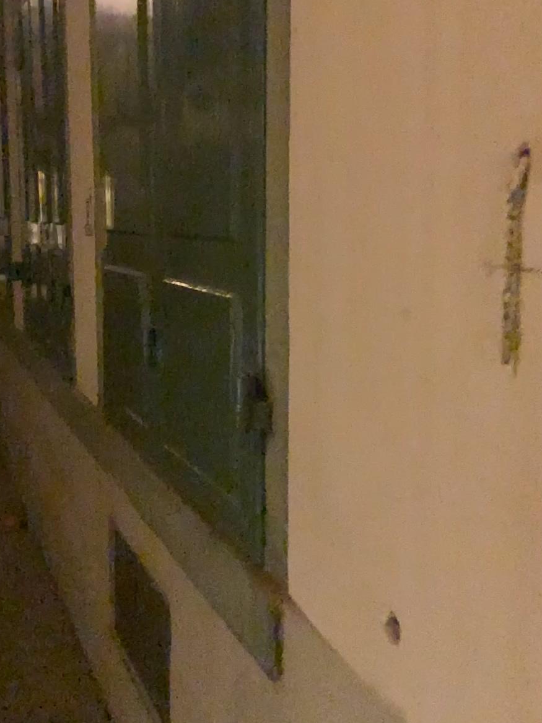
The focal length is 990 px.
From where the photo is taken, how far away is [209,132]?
1910 mm

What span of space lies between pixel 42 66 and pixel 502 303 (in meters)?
3.75

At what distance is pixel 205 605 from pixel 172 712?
46 cm

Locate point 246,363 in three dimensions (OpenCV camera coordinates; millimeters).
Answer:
(-42, 5, 1750)

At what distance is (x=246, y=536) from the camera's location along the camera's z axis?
5.92ft

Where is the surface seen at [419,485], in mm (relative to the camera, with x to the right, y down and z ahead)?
(172, 143, 1169)

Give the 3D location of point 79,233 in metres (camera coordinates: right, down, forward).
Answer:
(-0.57, -0.38, 2.89)

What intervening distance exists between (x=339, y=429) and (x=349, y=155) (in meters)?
0.38

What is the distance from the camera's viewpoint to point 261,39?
64.5 inches

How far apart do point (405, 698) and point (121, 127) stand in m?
1.83

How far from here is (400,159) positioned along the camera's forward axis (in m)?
1.16

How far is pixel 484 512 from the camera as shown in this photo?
1.04 m

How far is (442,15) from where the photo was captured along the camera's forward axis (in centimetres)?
105

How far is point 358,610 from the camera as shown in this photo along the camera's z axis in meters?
1.36

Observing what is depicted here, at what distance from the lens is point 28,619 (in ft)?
11.8

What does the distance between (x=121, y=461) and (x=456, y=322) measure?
71.7 inches

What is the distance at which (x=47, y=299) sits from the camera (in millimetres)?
4458
